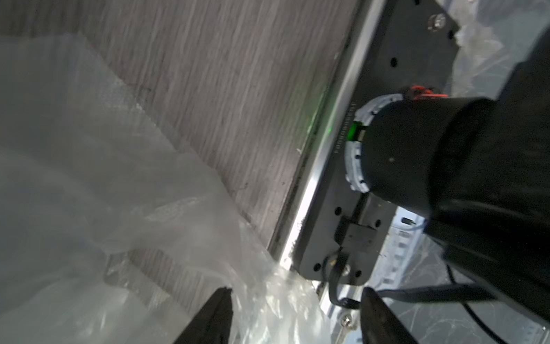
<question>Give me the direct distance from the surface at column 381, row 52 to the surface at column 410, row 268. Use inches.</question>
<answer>7.0 inches.</answer>
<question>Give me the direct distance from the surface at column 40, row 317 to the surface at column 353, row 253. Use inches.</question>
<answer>6.9 inches.</answer>
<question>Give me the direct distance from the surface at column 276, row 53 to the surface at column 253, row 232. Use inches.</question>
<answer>4.0 inches.</answer>
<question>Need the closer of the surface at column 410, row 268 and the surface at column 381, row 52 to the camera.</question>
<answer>The surface at column 381, row 52.</answer>
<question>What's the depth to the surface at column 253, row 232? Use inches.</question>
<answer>5.8 inches.</answer>
